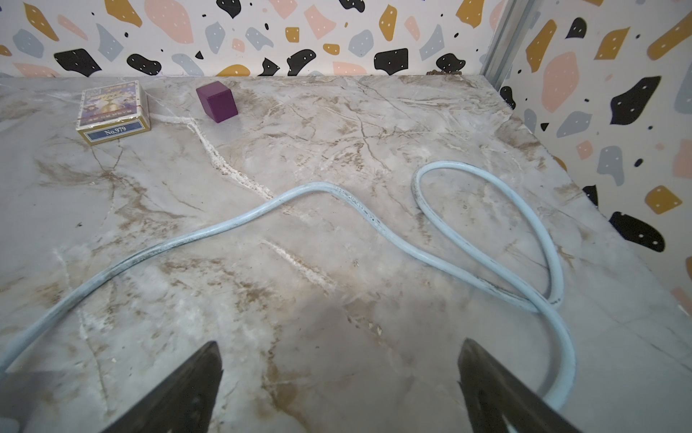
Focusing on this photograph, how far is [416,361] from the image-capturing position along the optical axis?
14.4 cm

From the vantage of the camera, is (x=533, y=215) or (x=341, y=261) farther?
(x=533, y=215)

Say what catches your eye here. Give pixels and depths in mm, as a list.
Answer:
- cube [217,101]: 276 mm
- box [112,112]: 265 mm

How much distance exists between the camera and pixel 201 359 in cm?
8.2

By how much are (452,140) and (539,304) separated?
17.7 cm

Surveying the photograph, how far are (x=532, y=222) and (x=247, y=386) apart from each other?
23.9cm

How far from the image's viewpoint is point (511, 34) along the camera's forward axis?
1.163 ft

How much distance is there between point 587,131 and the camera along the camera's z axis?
0.900 feet

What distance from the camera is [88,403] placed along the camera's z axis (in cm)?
13.0

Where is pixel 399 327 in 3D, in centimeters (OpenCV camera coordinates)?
(3.8, 6.7, 15.5)

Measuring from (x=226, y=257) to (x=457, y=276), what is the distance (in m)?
0.171

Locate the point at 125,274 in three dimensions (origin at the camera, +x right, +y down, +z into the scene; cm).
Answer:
(-15.4, 4.0, 17.4)

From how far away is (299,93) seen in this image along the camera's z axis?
0.333m

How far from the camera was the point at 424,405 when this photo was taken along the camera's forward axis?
0.131 metres

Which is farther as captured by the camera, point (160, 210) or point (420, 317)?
point (160, 210)

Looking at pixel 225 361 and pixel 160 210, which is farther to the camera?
pixel 160 210

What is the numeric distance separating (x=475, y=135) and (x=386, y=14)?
0.712ft

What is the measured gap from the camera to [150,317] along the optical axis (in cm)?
15.6
